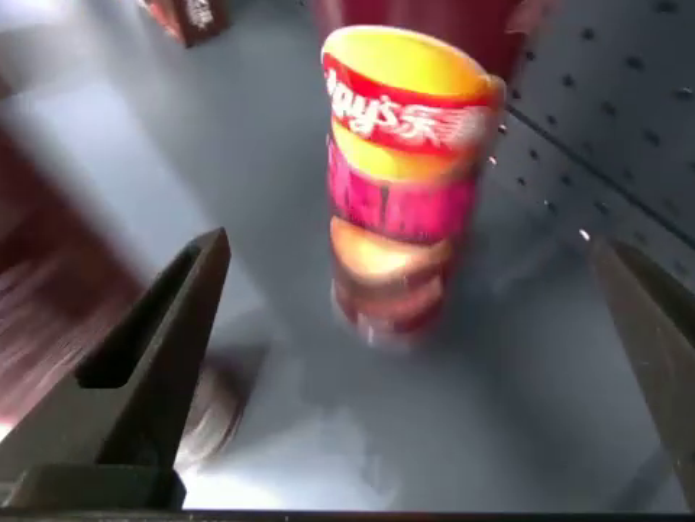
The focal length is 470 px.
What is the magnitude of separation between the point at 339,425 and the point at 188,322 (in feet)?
0.602

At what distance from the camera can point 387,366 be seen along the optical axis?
280 millimetres

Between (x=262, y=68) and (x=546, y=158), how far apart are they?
26.4cm

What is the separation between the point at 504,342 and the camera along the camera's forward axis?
28.9 cm

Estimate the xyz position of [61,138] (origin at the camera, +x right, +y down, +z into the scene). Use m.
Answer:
(-0.224, -0.096, 0.387)

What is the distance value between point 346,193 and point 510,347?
16.1cm

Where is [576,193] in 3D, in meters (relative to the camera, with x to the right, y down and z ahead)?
(0.148, -0.044, 0.298)

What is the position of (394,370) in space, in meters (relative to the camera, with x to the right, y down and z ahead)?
(0.028, 0.064, 0.279)

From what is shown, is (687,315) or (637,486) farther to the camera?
(637,486)

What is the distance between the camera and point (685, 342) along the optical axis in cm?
8.1

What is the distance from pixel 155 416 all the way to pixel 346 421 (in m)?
0.193

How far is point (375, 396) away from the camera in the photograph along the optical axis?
0.271m

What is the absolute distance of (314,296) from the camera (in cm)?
30.3

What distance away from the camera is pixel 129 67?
1.418 feet

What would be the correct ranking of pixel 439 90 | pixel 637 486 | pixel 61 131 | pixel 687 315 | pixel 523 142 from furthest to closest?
1. pixel 61 131
2. pixel 523 142
3. pixel 637 486
4. pixel 439 90
5. pixel 687 315

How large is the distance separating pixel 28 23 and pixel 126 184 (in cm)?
23.8

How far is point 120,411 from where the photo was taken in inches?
2.91

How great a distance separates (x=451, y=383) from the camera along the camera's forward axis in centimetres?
27.5

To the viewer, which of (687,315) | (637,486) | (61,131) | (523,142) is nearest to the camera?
(687,315)

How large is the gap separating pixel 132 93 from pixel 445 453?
37.7cm

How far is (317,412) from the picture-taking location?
0.874 feet

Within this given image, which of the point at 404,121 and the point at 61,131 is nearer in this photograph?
the point at 404,121
